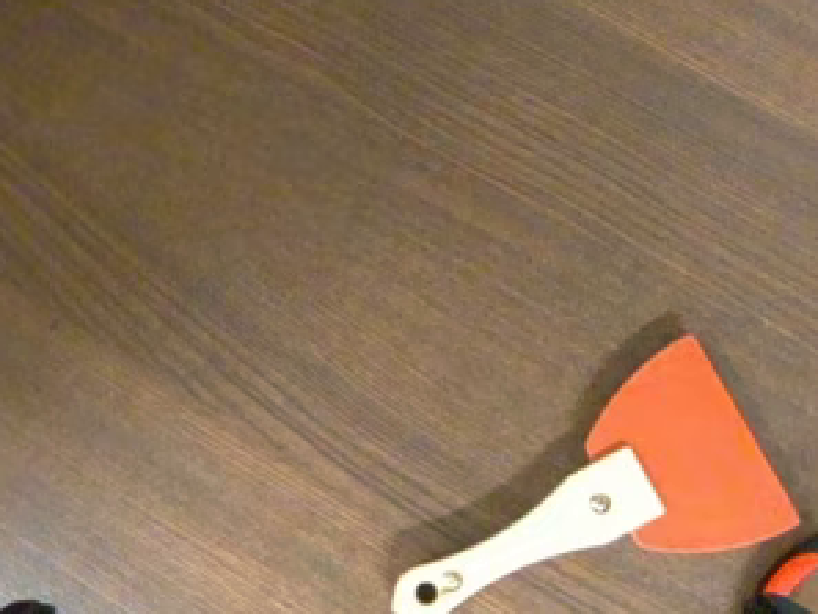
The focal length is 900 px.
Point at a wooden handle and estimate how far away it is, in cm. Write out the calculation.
Location: (601, 505)
Edge pixels: (394, 612), (646, 478)
Size in pixels = √((646 - 394)² + (612 - 478)²) = 285 px
Actual size ≈ 13.0 cm
Distance from the camera = focal length · actual size / size in pixels = 900 · 13.0 / 285 = 41.1 cm
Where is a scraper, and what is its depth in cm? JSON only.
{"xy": [681, 483], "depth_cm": 41.4}
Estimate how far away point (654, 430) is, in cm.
41.9
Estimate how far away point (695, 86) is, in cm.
46.3
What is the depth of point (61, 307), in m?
0.45
